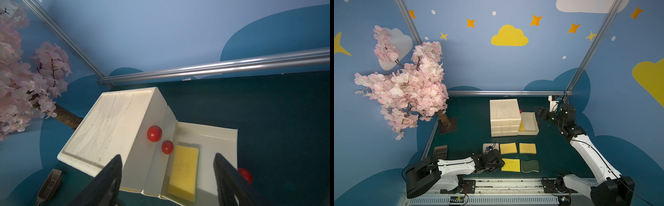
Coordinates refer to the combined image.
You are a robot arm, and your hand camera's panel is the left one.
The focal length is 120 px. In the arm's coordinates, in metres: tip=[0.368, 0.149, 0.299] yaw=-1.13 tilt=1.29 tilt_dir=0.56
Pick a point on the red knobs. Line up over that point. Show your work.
Red knobs: at (155, 133)
Going straight down, the gripper lands at: (212, 204)
Gap right in the image ≈ -0.064 m
Gap up in the image ≈ 0.088 m
Image right, in the arm's axes = (cos(yaw), sin(yaw)) = (cos(-1.13), sin(-1.13)) = (0.427, -0.904)
Image up, in the arm's axes = (-sin(yaw), cos(yaw)) = (0.904, 0.427)
Move = gap right × image right + gap up × image up = -0.064 × (0.427, -0.904) + 0.088 × (0.904, 0.427) = (0.052, 0.095) m
New position = tip + move = (0.368, 0.149) + (0.052, 0.095) = (0.420, 0.244) m
Length of the move = √(0.052² + 0.095²) = 0.108 m
Lined up already (within 0.02 m)? 0.108 ≥ 0.02, so no
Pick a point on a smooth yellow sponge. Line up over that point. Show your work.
Smooth yellow sponge: at (184, 169)
Going straight down, the gripper lands at: (212, 204)
Gap right in the image ≈ -0.053 m
Gap up in the image ≈ 0.068 m
Image right, in the arm's axes = (cos(yaw), sin(yaw)) = (cos(-1.13), sin(-1.13)) = (0.427, -0.904)
Image up, in the arm's axes = (-sin(yaw), cos(yaw)) = (0.904, 0.427)
Move = gap right × image right + gap up × image up = -0.053 × (0.427, -0.904) + 0.068 × (0.904, 0.427) = (0.039, 0.077) m
New position = tip + move = (0.368, 0.149) + (0.039, 0.077) = (0.407, 0.226) m
Length of the move = √(0.039² + 0.077²) = 0.086 m
Lined up already (within 0.02 m)? 0.086 ≥ 0.02, so no
